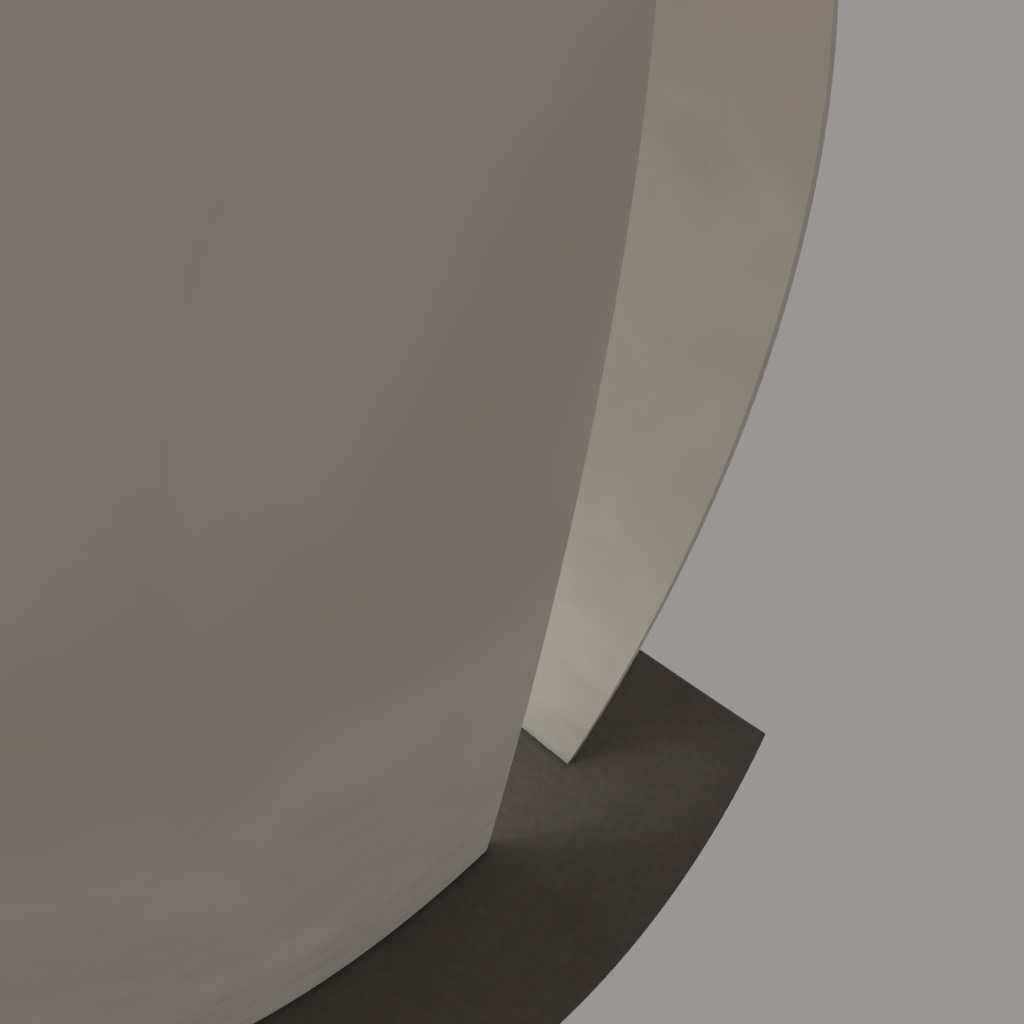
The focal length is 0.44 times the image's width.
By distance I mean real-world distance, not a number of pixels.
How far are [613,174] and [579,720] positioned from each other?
6.058 feet

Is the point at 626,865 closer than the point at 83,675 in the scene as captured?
No

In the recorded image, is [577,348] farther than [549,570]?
No

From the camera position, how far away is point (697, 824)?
1.729 metres

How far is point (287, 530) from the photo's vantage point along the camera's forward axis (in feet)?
0.397

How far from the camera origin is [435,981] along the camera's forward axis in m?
1.119

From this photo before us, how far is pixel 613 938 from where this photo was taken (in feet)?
4.288

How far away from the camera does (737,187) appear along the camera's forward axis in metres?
0.528

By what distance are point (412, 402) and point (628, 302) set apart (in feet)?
2.580

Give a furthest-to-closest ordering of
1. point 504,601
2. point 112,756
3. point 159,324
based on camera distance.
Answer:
point 504,601 → point 112,756 → point 159,324

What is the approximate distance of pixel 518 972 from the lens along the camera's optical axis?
118.2 centimetres

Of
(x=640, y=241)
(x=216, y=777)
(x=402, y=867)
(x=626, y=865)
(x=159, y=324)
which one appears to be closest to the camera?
(x=159, y=324)

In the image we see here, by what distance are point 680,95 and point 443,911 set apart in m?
2.667

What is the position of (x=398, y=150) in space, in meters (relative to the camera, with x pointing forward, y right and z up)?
(0.083, -0.028, 0.089)

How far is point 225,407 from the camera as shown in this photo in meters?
0.088

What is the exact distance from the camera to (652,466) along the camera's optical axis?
36.52 inches

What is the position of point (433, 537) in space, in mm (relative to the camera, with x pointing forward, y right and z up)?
(180, -32, -10)

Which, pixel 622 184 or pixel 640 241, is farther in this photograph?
pixel 640 241

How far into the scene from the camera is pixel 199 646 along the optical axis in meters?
0.111

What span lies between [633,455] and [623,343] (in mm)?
246

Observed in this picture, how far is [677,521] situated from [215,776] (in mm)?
950

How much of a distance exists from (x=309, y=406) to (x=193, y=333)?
0.038 m

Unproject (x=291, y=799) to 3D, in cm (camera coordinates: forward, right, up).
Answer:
(19.2, -12.2, -15.9)
